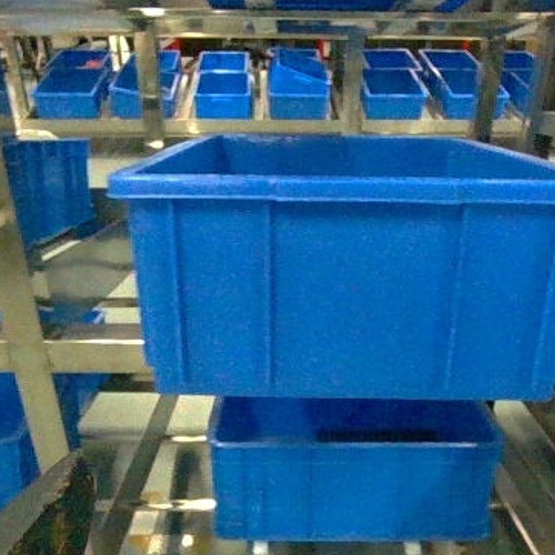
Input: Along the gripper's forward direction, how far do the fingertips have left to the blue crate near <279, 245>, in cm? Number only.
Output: 32.8
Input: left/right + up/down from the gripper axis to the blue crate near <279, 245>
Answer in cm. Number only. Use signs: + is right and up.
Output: (-2.3, -9.8)
